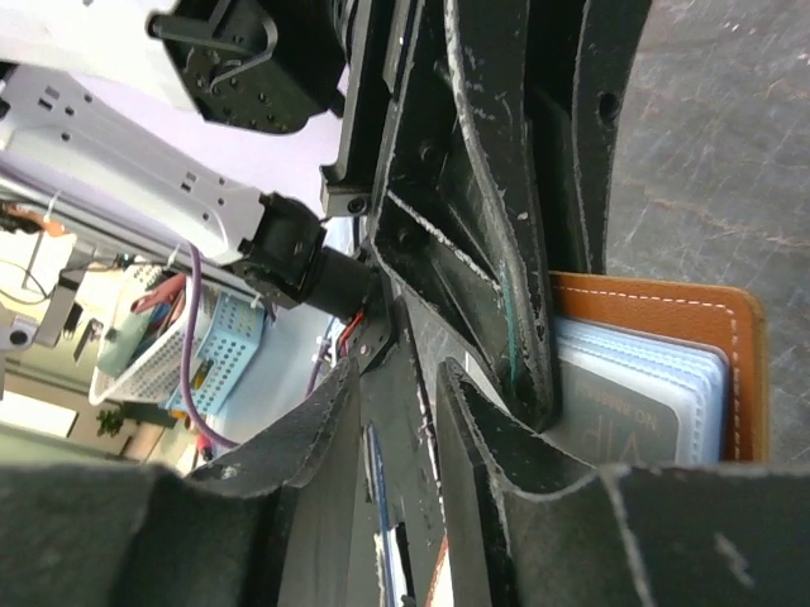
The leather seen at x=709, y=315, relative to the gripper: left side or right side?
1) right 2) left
1
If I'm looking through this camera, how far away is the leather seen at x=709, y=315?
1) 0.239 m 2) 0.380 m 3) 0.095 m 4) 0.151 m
3
